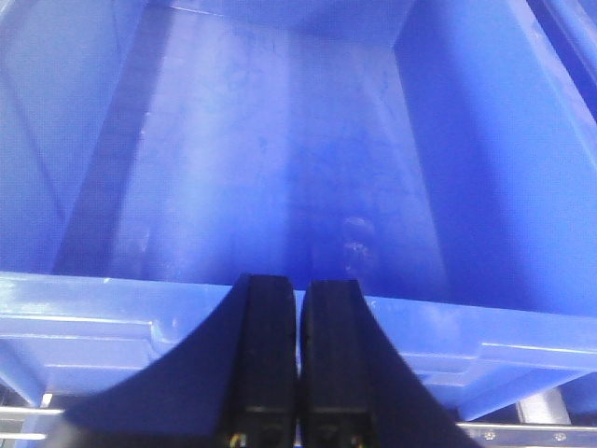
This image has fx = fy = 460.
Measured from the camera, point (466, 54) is 16 in away.
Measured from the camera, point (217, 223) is 15 in away.
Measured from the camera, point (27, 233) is 11 in away.
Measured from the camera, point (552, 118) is 12 in away.
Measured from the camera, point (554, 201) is 11 in away.
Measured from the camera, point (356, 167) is 18 in away.
